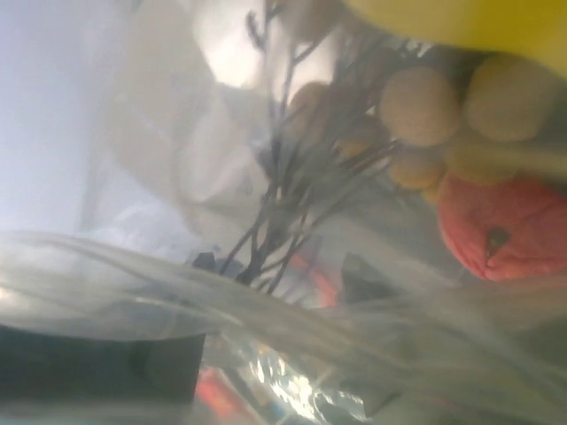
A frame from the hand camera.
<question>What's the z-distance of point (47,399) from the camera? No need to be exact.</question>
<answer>About 5 cm</answer>
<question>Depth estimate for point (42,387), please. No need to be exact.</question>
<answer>About 5 cm</answer>
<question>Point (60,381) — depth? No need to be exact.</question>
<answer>About 5 cm</answer>
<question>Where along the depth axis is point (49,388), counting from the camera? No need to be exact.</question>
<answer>About 5 cm</answer>
